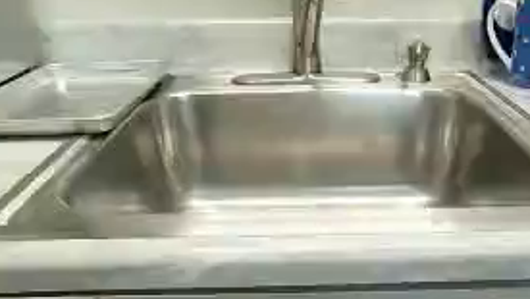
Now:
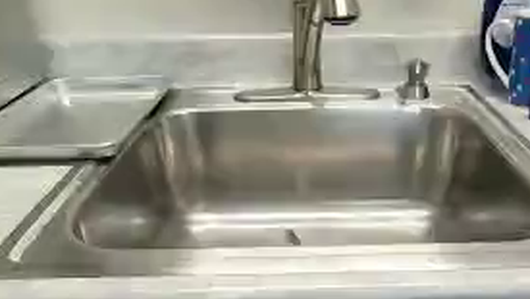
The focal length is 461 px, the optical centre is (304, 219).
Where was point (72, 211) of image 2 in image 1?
[63, 181]
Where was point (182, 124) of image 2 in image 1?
[179, 106]
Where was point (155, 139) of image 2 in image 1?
[151, 119]
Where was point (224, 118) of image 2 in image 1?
[222, 101]
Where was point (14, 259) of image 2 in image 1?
[0, 223]
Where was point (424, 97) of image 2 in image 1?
[426, 81]
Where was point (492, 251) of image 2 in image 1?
[499, 215]
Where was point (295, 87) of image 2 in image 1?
[295, 71]
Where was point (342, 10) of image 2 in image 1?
out of view
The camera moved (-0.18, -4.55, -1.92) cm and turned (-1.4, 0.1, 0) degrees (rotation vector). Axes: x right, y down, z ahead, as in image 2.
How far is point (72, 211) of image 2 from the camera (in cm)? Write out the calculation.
Match in image 1: (63, 181)
Lens distortion: small
Without the rotation = (63, 181) rotated by (1.4, -0.1, 0) degrees = (61, 170)
Shift in y = 170 - 211 = -41 px
Pixels from centre = 170 - 219 = -49 px
Depth = (focal length * move down - pixels from centre * move ahead) / shift = (461 * (-4.55) - (-49) * (-1.92)) / (-41) = (-2097.55 - 94.08) / (-41) = -2191.63 / (-41) = 53.5 cm
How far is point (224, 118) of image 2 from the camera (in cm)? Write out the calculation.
Match in image 1: (222, 101)
Lens distortion: small
Without the rotation = (222, 101) rotated by (1.4, -0.1, 0) degrees = (221, 89)
Shift in y = 89 - 118 = -29 px
Pixels from centre = 89 - 219 = -130 px
Depth = (focal length * move down - pixels from centre * move ahead) / shift = (461 * (-4.55) - (-130) * (-1.92)) / (-29) = (-2097.55 - 249.6) / (-29) = -2347.15 / (-29) = 80.9 cm
